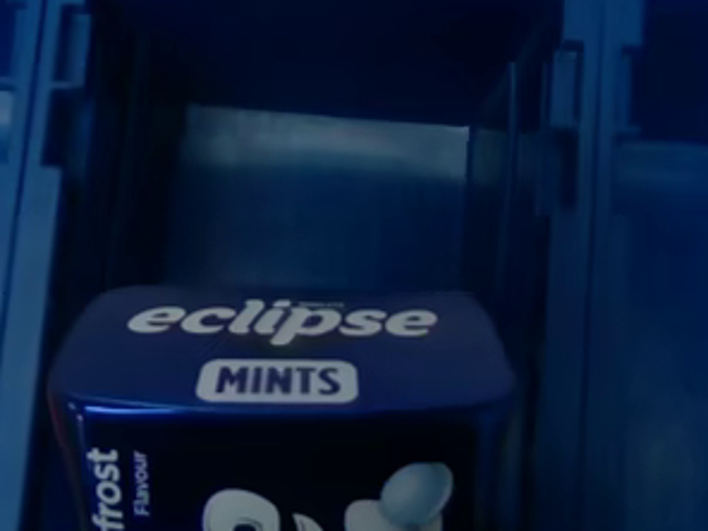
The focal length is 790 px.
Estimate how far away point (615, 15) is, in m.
0.142
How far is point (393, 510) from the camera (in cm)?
6.1
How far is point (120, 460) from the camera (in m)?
0.061
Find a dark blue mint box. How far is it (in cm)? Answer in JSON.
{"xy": [273, 481], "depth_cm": 6.0}
